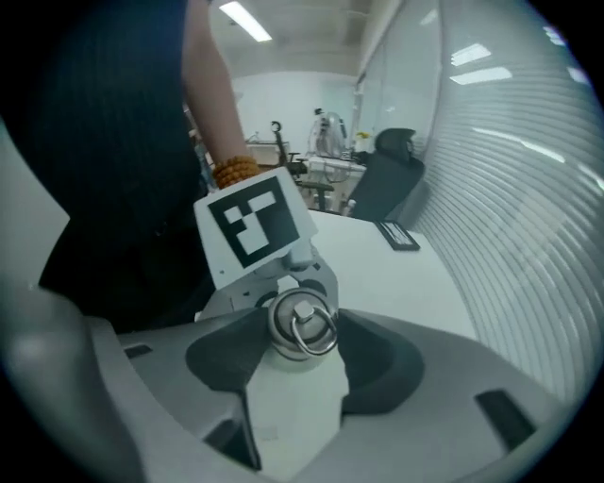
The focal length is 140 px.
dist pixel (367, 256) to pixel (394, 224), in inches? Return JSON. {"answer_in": 9.2}
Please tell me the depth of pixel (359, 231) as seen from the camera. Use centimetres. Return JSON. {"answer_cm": 44.4}
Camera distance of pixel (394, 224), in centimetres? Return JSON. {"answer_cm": 48.1}
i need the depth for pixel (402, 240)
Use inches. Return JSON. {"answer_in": 16.2}
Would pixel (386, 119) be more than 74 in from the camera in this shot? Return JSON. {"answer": false}
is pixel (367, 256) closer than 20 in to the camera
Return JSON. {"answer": true}
